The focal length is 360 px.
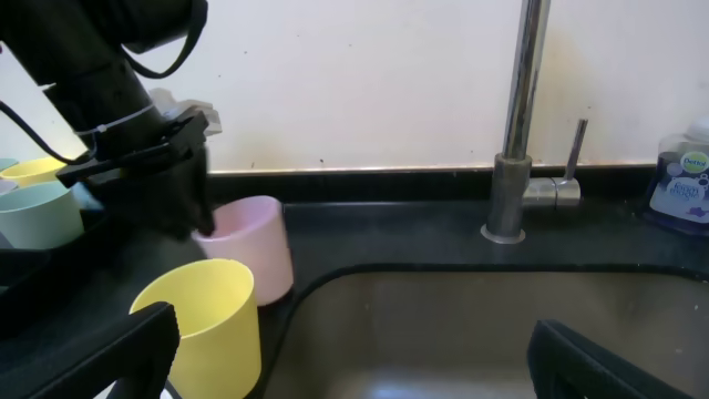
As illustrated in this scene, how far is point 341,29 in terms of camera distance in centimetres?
46.0

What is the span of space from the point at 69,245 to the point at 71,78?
0.811 feet

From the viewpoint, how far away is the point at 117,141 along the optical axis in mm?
241

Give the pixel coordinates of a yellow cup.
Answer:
(205, 321)

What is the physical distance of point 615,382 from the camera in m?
0.07

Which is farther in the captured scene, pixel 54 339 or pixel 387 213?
pixel 387 213

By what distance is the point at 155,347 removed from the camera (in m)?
0.09

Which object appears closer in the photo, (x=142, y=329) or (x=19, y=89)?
(x=142, y=329)

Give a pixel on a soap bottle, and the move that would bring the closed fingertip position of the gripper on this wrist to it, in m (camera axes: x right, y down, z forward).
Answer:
(677,176), offset (0.395, -0.067, 0.340)

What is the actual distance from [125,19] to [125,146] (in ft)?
0.27

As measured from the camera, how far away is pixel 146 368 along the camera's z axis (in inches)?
3.27

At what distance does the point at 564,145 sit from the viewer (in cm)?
51.2

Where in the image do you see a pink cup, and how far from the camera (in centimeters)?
(249, 244), 30.2 centimeters

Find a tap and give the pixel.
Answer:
(515, 144)

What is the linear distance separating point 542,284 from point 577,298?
38 mm

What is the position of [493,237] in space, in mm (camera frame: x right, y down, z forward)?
(166, 41, 428)

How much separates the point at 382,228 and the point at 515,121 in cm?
19.2

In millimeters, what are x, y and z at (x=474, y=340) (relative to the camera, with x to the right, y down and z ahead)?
(113, 128, 336)

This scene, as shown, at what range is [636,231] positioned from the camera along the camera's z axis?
435mm

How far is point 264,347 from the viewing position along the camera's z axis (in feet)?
0.96
